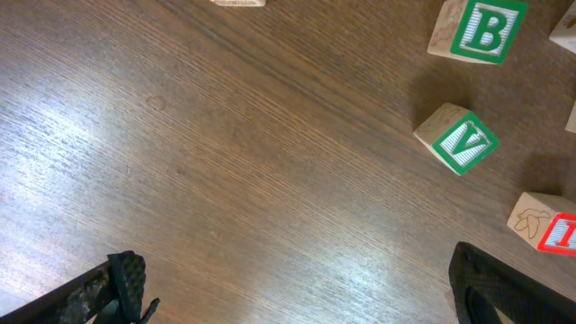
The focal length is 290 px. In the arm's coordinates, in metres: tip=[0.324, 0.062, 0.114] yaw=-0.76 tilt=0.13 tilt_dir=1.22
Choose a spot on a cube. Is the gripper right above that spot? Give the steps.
Cube: at (453, 133)
Where the gripper would land: (296, 153)
Offset right in the picture ≈ 0.093 m
Offset up in the picture ≈ 0.025 m
Picture right, in the arm's axes = (cos(yaw), sin(yaw)) = (cos(-0.76), sin(-0.76)) = (0.725, -0.689)
Picture up, in the arm's axes = (-sin(yaw), cos(yaw)) = (0.689, 0.725)
Move = offset right × picture right + offset up × picture up = 0.093 × (0.725, -0.689) + 0.025 × (0.689, 0.725) = (0.085, -0.046) m
Goal = tip + move = (0.324, 0.062) + (0.085, -0.046) = (0.409, 0.016) m
Distance to move = √(0.085² + (-0.046)²) = 0.097 m
Lined up (within 0.02 m)? 0.097 ≥ 0.02, so no
